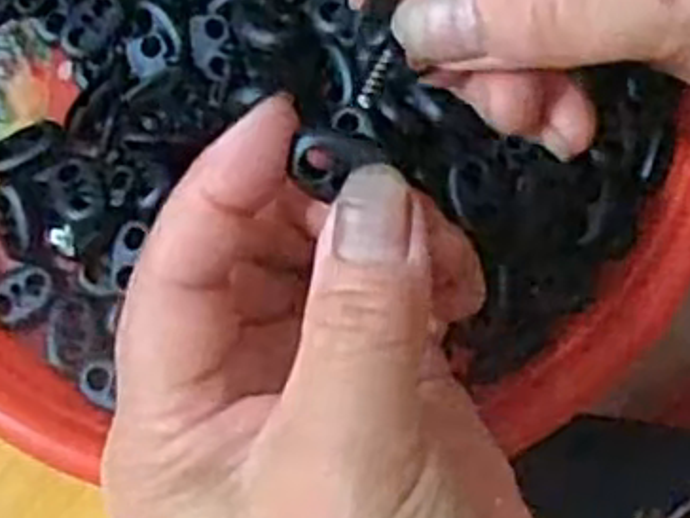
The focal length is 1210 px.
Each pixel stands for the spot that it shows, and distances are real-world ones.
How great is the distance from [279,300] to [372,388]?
4.9cm

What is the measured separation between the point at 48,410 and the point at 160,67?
93 mm

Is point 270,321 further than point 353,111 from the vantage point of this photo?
No

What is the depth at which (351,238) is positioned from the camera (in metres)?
0.221

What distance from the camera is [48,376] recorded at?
0.986ft

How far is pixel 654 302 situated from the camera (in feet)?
0.956

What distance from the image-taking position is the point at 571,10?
0.663ft

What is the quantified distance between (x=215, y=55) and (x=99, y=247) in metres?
0.058

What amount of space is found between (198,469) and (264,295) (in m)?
0.045

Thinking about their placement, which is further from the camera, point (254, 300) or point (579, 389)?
point (579, 389)

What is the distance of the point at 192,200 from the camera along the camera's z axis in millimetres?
221

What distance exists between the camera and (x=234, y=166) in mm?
222

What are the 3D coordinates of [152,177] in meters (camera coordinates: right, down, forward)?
(-0.049, -0.021, 0.304)

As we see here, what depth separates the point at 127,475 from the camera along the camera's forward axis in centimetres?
22.7

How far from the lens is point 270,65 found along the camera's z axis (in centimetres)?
30.0

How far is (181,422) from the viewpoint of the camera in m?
0.223

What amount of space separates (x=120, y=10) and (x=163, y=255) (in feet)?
0.391

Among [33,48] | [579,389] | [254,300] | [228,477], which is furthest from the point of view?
[33,48]

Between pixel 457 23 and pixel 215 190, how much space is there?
0.174 ft

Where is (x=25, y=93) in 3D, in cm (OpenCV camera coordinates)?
(-8.8, -4.5, 32.7)

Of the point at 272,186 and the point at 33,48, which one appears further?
the point at 33,48

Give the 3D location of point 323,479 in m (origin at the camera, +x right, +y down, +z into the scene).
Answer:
(-0.004, 0.037, 0.205)

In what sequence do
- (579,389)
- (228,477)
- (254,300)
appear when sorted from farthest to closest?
1. (579,389)
2. (254,300)
3. (228,477)
